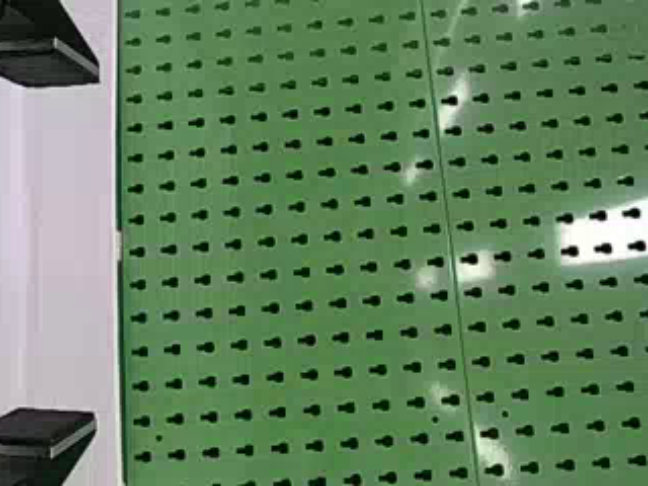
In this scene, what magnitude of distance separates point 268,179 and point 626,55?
59.2 centimetres

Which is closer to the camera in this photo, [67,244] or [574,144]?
[67,244]

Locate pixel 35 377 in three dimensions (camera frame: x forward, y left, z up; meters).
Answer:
(0.439, 0.299, -0.140)

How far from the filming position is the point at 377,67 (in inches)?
27.27

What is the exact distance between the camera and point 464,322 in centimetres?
63.8

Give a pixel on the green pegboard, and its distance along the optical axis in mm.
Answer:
(286, 241), 654 mm

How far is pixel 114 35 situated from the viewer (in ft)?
2.251

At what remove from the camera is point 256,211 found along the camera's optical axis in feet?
2.168

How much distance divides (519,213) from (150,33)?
64.7 cm

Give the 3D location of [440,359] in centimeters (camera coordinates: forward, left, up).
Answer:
(63.1, -16.7, -16.7)

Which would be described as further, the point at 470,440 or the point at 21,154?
the point at 470,440

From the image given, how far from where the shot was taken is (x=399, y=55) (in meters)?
0.695

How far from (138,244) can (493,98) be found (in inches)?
23.18

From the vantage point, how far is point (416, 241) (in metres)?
0.654

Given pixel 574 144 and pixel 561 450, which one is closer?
pixel 561 450

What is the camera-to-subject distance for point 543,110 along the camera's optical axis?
682 millimetres

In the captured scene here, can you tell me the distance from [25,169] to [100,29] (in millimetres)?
314

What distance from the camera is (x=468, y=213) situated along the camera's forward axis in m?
0.660
